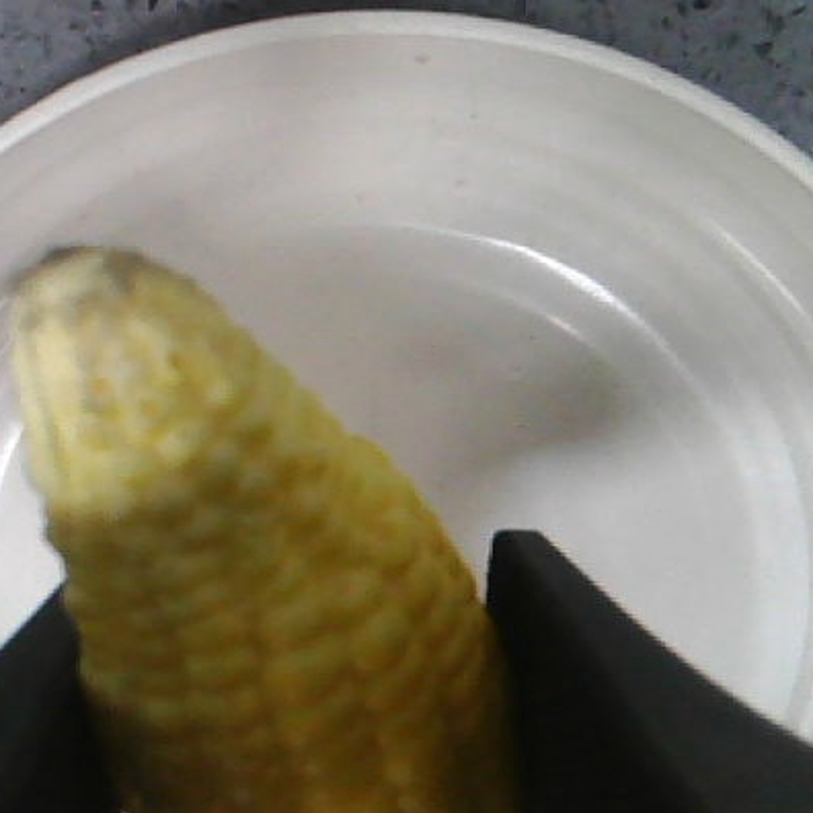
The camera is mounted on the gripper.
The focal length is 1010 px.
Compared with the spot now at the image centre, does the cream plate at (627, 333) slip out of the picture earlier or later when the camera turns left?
earlier
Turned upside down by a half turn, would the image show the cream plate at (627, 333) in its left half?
yes
